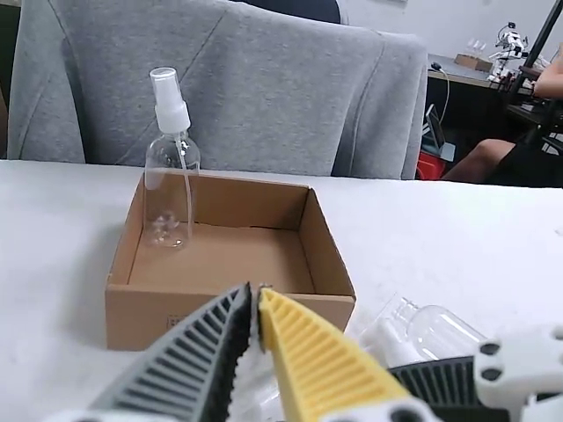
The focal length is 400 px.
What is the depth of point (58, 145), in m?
0.419
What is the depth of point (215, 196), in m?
0.361
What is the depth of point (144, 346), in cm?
25.0
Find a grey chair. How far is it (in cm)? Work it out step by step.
Location: (265, 88)
Opposite edges: (12, 74), (424, 96)
Size in pixels = sqrt((424 - 12)**2 + (96 - 74)**2) = 413 px
Physical size ~ 46.5 cm
Distance from the camera = focal length * physical size / size in pixels = 400 * 46.5 / 413 = 45.0 cm
